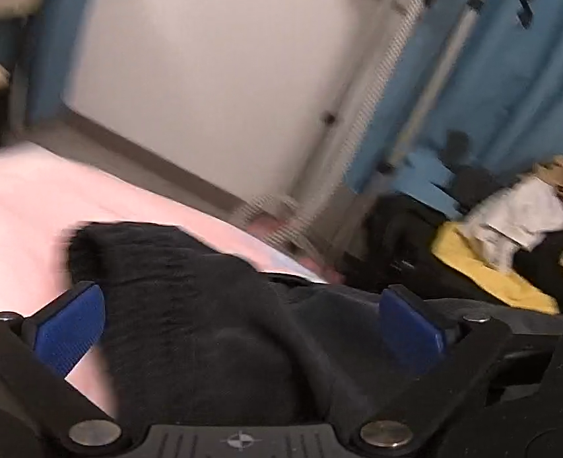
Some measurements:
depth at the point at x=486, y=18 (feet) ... 4
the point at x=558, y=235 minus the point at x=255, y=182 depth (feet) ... -2
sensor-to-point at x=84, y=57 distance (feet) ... 5
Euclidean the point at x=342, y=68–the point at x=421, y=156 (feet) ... 1
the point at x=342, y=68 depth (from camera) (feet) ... 4
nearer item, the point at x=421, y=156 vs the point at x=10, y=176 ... point at x=10, y=176
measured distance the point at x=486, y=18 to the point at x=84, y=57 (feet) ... 4
